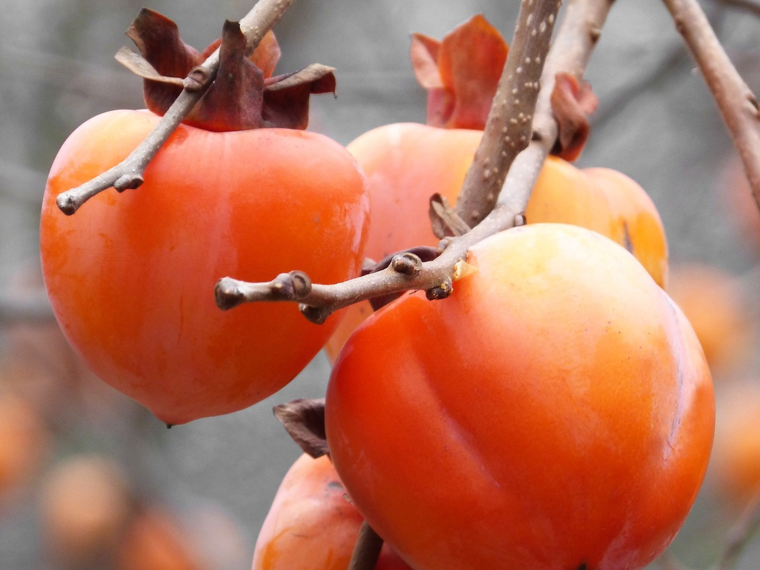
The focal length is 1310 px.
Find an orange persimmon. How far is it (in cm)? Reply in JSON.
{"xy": [201, 242], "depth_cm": 25.8}
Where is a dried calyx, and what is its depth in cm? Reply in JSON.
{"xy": [230, 83], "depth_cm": 27.2}
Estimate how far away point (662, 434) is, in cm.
25.2
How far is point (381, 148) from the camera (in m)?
0.342
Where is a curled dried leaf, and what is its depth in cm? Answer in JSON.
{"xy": [460, 72], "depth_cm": 35.9}
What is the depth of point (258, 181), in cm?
26.1
